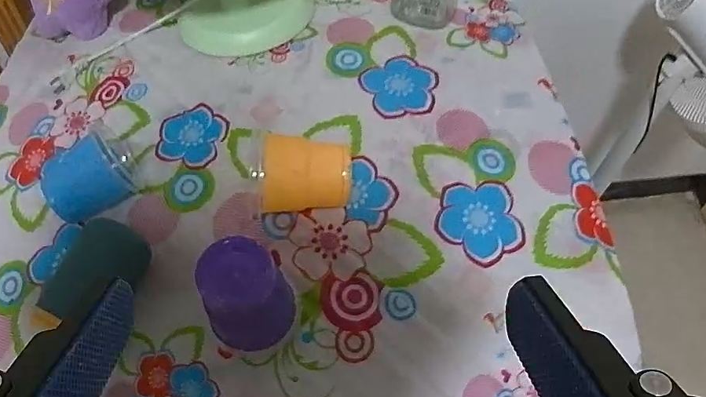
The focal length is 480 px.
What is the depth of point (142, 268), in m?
0.365
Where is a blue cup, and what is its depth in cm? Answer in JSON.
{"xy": [85, 176], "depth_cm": 38.5}
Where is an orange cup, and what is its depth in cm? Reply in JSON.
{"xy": [305, 173], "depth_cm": 37.6}
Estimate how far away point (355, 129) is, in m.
0.471
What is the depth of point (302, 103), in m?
0.498
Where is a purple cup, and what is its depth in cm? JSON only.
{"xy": [245, 296], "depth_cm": 29.4}
